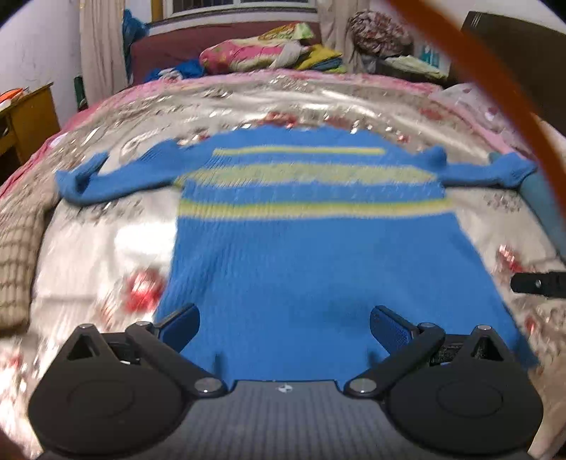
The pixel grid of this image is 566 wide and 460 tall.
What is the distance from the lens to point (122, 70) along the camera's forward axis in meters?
1.517

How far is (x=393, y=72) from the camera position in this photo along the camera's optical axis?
134.2cm

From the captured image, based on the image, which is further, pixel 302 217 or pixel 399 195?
pixel 399 195

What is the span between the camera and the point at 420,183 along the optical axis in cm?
31.9

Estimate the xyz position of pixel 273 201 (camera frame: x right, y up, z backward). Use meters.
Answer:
(-0.013, 0.048, -0.280)

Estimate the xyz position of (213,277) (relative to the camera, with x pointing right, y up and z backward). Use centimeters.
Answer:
(-6.1, -2.6, -21.8)

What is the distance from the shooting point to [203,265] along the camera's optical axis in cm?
22.2

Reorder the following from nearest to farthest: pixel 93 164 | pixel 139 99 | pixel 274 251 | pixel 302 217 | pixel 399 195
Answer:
1. pixel 274 251
2. pixel 302 217
3. pixel 399 195
4. pixel 93 164
5. pixel 139 99

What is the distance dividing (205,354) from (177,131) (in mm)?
452

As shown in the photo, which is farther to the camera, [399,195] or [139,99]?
[139,99]

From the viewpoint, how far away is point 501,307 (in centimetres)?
18.8

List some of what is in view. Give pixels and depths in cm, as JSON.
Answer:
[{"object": "blue striped sweater", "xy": [301, 262], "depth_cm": 22.8}, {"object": "flowered bedspread", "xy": [106, 255], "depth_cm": 22.7}]

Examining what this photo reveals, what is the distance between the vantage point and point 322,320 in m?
0.190

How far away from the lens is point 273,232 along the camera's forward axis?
25.0cm

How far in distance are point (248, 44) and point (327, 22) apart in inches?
27.34

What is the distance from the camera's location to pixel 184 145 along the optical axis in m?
0.408

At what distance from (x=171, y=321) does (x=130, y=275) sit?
0.465 ft

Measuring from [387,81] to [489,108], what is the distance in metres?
0.592
